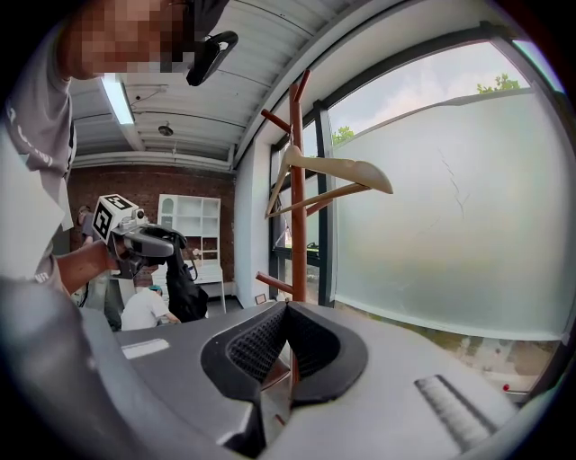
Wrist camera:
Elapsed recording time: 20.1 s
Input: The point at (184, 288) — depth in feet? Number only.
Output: 0.7
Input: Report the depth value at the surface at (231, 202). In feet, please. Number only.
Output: 8.4
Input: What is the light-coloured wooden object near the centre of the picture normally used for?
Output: Hanging up clothes.
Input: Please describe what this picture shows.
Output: A wide-angle view from a gripper shows a light wooden hanger on a reddish-brown coat stand beside large windows, with a person at the left holding a device with a black-and-white marker cube.
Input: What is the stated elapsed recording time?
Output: The stated elapsed recording time is 20.1 s.
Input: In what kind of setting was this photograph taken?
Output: An indoor room with large windows.
